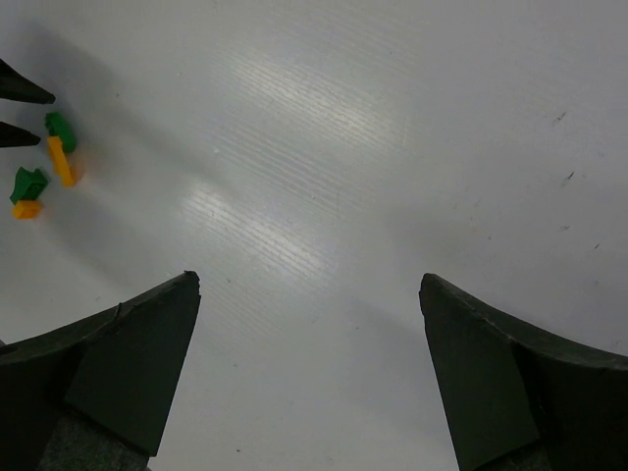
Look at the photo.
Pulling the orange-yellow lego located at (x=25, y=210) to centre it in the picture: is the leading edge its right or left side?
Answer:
right
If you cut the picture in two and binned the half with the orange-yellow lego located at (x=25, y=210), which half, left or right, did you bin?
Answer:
left
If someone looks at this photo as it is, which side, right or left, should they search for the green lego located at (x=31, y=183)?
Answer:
left
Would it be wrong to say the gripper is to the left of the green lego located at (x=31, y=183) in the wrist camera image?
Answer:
yes
